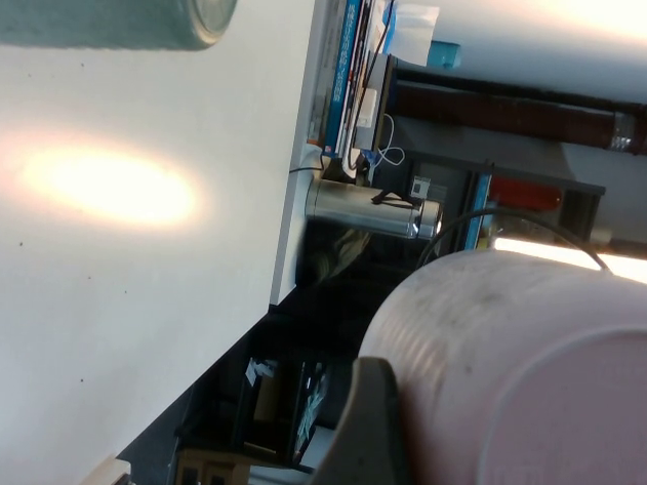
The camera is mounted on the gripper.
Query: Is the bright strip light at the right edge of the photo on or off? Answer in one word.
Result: On
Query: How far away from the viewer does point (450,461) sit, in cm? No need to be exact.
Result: 9cm
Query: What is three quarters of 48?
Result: It is 36.
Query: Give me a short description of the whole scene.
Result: A pale pinkish-white rounded object fills the lower right, close to the camera, beside a dark gripper finger. A white tabletop with a bright reflection takes up the left side. Behind them are a silver metal cylinder, some books, cables and dark shelves, all seen sideways.
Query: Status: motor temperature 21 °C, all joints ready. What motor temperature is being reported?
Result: The motor temperature is 21 °C.
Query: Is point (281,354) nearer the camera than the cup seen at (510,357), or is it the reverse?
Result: the cup seen at (510,357)
